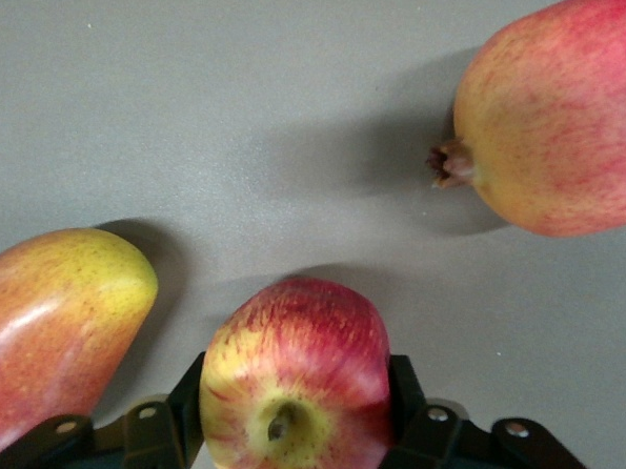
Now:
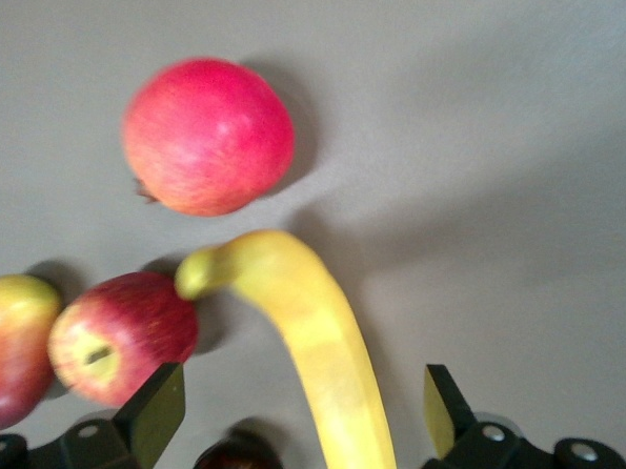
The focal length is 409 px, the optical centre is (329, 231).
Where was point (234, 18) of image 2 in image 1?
out of view
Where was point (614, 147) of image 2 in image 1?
out of view
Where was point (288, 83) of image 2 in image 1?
out of view
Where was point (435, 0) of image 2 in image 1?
out of view
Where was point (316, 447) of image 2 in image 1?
out of view
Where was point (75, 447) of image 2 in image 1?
on the gripper
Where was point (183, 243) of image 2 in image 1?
[385, 252]
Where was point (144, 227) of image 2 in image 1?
[332, 213]
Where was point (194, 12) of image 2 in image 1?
out of view
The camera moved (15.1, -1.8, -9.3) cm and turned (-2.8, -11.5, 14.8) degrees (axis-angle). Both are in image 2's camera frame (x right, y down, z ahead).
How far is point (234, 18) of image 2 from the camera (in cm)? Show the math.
Same point in image 1: out of view, so can't triangulate
Depth by eye ≈ 22.2 cm
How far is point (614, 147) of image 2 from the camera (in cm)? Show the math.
Same point in image 1: out of view, so can't triangulate
Depth by eye ≈ 20.0 cm
